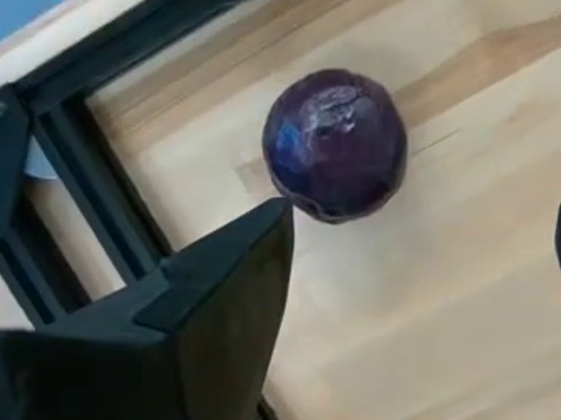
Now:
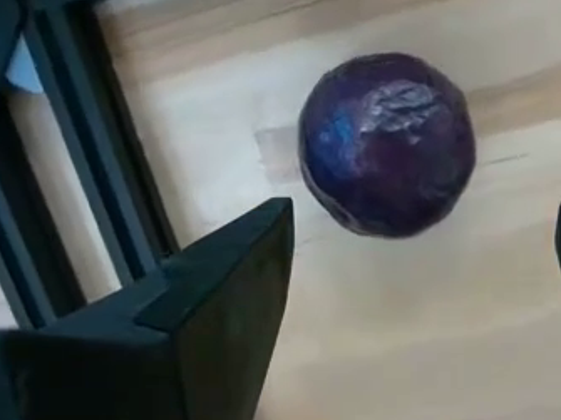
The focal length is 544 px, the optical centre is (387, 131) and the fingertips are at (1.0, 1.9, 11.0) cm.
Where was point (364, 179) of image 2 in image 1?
[315, 167]
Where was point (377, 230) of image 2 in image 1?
[341, 212]
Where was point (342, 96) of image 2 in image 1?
[286, 110]
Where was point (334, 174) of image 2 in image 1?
[292, 171]
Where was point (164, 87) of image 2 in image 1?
[155, 152]
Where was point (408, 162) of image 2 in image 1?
[348, 146]
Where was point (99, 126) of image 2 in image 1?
[109, 196]
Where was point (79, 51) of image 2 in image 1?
[80, 138]
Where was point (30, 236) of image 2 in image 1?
[70, 308]
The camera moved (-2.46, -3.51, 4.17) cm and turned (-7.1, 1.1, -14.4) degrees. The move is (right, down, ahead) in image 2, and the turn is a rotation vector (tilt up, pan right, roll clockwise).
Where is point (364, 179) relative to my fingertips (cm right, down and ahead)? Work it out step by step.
Same point in image 1: (315, 167)
Lens distortion: small
With the camera's turn undone = (315, 167) rotated by (7.1, -1.1, 14.4) degrees = (306, 80)
Parallax in y = 80 - 179 = -99 px
Pixels from centre = 80 - 131 = -51 px
Depth = (focal length · move down - pixels from centre · move ahead) / parallax = (544 · (-3.51) - (-51) · 4.17) / (-99) = (-1909.44 - (-212.67)) / (-99) = -1696.77 / (-99) = 17.1 cm
Right of the camera = (x - centre x) · depth / focal length = (364 - 387) · 17.1 / 544 = -0.7 cm
Down from the camera = (y - centre y) · depth / focal length = (179 - 131) · 17.1 / 544 = 1.5 cm
Offset = (right, down, depth) - fingertips = (-0.7, 1.5, 17.1) - (1.0, 1.9, 11.0) = (-1.7, -0.4, 6.1) cm
Would closing now pinch that exact spot? no
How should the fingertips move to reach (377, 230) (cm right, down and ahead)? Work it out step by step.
Same point in image 1: (341, 212)
Lens distortion: small
With the camera's turn undone = (341, 212) rotated by (7.1, -1.1, 14.4) degrees = (321, 130)
Parallax in y = 130 - 230 = -100 px
Pixels from centre = 130 - 131 = -1 px
Depth = (focal length · move down - pixels from centre · move ahead) / parallax = (544 · (-3.51) - (-1) · 4.17) / (-100) = (-1909.44 - (-4.17)) / (-100) = -1905.27 / (-100) = 19.1 cm
Right of the camera = (x - centre x) · depth / focal length = (377 - 387) · 19.1 / 544 = -0.4 cm
Down from the camera = (y - centre y) · depth / focal length = (230 - 131) · 19.1 / 544 = 3.5 cm
Offset = (right, down, depth) - fingertips = (-0.4, 3.5, 19.1) - (1.0, 1.9, 11.0) = (-1.4, 1.6, 8.1) cm
Would closing now pinch that exact spot? no
